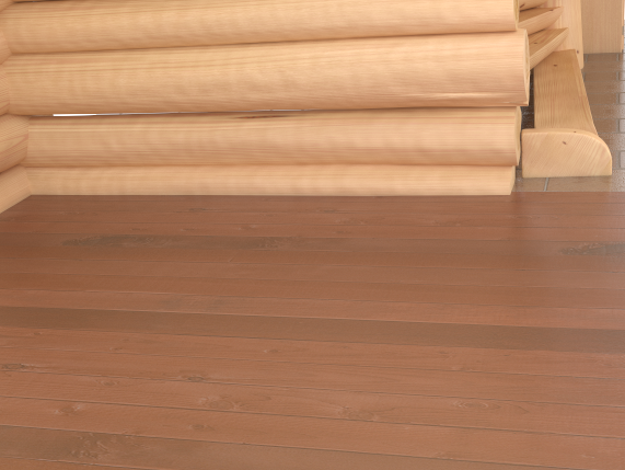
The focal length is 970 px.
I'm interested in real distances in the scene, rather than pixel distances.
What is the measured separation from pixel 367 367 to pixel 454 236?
4.66ft

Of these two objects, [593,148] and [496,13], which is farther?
[593,148]

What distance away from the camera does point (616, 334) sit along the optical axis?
372 centimetres

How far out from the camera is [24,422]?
11.5 feet

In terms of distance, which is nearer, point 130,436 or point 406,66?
point 130,436

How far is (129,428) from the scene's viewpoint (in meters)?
3.40

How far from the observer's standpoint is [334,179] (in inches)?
224

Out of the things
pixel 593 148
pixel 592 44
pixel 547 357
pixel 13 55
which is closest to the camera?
pixel 547 357

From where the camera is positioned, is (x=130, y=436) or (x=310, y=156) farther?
(x=310, y=156)

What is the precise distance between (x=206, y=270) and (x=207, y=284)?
0.19 metres

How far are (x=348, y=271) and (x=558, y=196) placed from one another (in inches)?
56.7

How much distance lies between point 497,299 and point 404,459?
125 centimetres

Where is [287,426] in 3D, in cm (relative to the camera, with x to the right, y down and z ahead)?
(-9, 66, 331)

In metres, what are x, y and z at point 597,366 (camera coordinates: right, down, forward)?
(1.04, 0.48, 3.50)

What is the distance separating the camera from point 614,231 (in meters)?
4.74

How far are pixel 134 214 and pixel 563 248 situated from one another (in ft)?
8.22

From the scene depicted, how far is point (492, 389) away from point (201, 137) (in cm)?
300

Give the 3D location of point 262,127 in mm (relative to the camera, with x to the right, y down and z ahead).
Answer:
(-297, -635, 5778)

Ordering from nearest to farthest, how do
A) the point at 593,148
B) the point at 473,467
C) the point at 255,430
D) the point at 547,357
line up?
the point at 473,467, the point at 255,430, the point at 547,357, the point at 593,148

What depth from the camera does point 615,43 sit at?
8.97 meters

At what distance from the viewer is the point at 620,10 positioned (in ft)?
29.1

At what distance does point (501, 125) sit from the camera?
211 inches

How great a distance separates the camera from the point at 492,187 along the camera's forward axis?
5.43 metres
